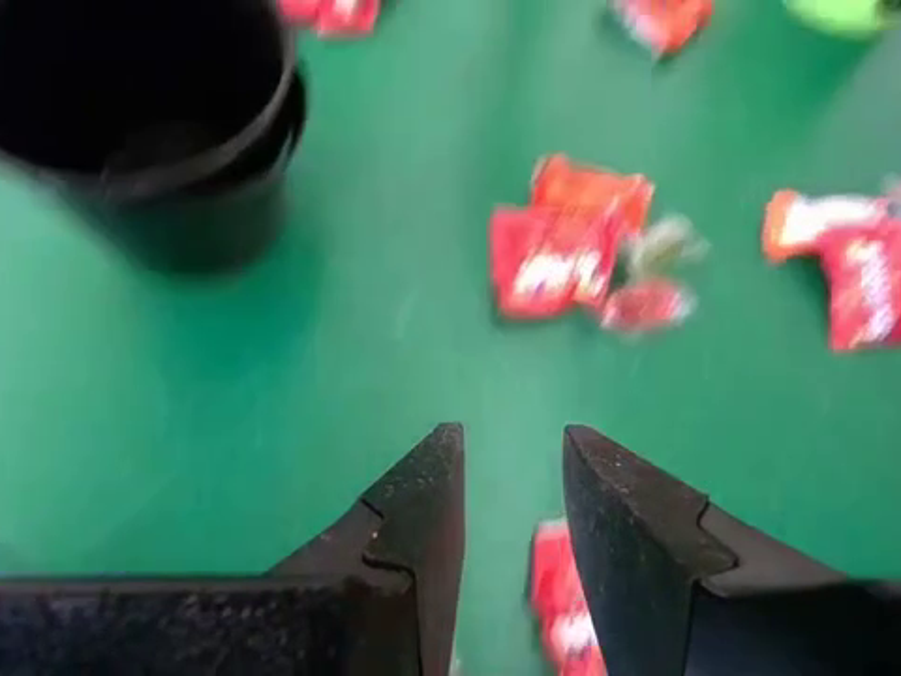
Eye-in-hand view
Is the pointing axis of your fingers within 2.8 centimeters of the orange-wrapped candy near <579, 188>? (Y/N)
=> N
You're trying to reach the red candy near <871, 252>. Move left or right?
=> right
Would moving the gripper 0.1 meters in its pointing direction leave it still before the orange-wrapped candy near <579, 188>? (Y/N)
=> Y
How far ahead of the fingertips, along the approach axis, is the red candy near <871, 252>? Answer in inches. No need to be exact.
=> 11 inches
